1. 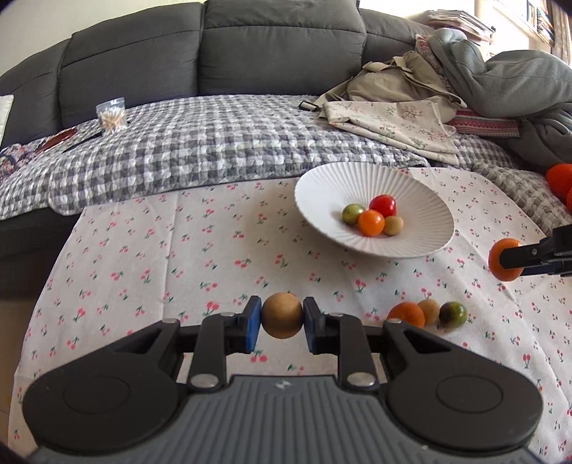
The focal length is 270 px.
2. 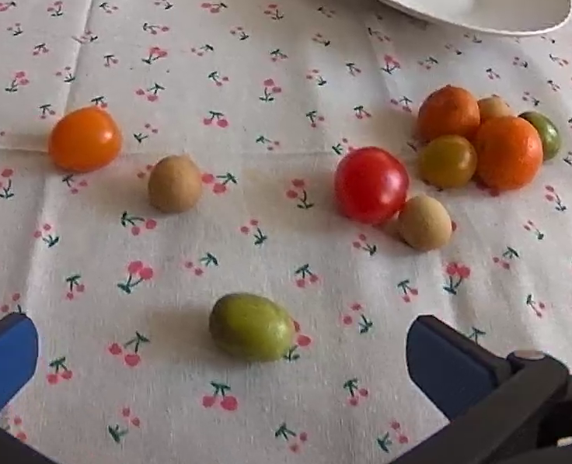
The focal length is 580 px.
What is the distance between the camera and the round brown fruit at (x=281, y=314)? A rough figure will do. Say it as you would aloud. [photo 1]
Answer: five inches
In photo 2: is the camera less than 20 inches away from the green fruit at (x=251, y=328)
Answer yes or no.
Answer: yes
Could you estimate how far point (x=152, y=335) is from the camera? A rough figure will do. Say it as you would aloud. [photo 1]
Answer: three inches
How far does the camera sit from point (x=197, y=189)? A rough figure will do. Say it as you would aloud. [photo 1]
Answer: sixteen inches
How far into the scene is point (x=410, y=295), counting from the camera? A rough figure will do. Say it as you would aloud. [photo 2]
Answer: ten inches
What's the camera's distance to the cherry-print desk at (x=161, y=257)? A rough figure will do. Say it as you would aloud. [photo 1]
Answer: eleven inches
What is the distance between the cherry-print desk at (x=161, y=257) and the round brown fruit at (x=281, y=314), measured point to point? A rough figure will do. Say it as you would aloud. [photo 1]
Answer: eight inches
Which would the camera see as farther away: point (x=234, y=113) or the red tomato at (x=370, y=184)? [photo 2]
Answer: point (x=234, y=113)
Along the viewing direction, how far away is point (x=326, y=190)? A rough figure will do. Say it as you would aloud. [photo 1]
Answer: fourteen inches
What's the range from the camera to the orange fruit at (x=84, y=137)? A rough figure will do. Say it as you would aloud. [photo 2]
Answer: eleven inches
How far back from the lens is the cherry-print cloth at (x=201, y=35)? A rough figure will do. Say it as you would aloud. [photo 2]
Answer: fourteen inches
